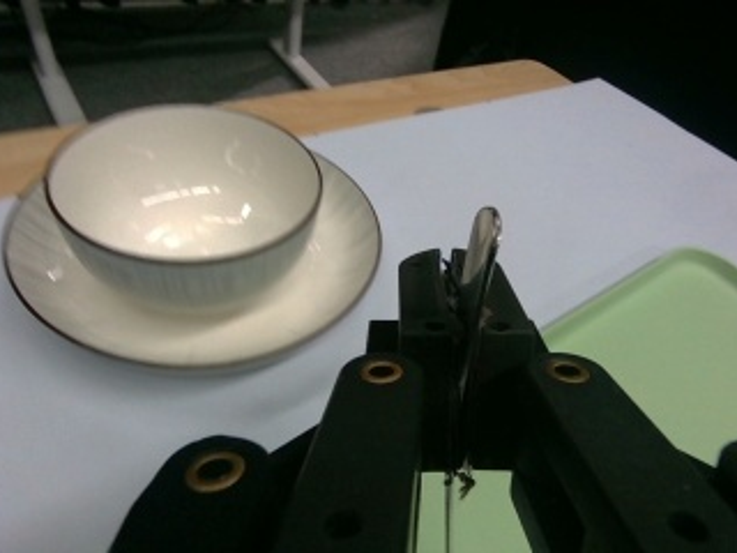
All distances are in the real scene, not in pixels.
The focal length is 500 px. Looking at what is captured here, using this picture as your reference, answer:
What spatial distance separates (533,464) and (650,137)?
541 mm

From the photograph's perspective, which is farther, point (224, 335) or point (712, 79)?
point (712, 79)

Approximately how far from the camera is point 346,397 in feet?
0.225

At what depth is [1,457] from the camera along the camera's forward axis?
19.9 centimetres

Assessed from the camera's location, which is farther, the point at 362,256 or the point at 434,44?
the point at 434,44

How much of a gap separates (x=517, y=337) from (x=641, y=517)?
0.111 feet

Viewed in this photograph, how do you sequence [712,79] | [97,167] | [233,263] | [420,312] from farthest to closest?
1. [712,79]
2. [97,167]
3. [233,263]
4. [420,312]

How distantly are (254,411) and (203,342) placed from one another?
41 mm

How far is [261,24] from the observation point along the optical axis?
1.938 meters

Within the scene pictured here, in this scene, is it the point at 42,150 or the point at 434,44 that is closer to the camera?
the point at 42,150

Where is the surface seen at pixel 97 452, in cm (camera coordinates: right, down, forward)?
(-10.8, 7.1, 20.5)

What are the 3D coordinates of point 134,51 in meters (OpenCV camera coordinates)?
(-0.747, -0.720, 1.629)

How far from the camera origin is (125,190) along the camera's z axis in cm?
24.6

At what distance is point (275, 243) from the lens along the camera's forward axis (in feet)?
0.656

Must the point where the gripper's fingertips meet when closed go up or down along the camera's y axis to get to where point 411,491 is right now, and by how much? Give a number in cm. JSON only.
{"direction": "down", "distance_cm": 1.6}

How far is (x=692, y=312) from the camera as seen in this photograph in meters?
0.323

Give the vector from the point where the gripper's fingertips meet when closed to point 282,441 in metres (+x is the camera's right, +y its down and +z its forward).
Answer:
(-0.055, 0.066, 0.109)

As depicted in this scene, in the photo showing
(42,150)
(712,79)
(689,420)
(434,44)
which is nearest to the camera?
(689,420)

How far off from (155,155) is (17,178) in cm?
14.2

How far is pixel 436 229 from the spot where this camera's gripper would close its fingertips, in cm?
23.0

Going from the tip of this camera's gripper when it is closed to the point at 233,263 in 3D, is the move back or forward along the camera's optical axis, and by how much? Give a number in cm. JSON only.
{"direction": "forward", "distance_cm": 8.2}

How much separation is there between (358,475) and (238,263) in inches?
5.93

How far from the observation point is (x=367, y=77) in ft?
5.927

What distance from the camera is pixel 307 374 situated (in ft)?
0.802

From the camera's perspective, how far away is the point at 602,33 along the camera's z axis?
1.108 m

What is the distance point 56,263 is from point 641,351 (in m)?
0.317

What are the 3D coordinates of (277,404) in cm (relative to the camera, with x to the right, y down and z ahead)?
(-4.1, 5.9, 23.2)
